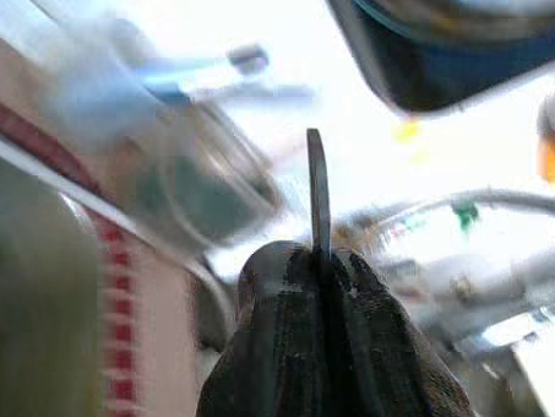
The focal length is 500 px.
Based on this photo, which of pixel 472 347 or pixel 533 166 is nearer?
pixel 472 347

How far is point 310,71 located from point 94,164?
0.651 feet

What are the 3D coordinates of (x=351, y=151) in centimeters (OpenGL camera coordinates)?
(6.5, 5.0, -44.3)

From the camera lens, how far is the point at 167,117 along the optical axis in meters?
0.356

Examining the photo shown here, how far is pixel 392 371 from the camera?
62 mm

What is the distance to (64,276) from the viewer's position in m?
0.350

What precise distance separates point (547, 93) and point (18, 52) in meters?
0.484

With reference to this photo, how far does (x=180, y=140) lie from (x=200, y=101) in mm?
46

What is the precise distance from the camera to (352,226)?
1.912 feet

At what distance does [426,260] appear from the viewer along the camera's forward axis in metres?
0.593

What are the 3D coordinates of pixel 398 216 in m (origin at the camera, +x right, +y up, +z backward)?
(0.144, -0.010, -0.584)

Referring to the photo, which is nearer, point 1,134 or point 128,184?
point 1,134

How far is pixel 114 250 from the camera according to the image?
1.167ft

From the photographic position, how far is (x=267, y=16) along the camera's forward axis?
38.7cm

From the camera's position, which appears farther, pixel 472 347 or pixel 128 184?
pixel 472 347

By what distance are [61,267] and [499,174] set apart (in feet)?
1.593

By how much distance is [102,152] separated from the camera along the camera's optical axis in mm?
381
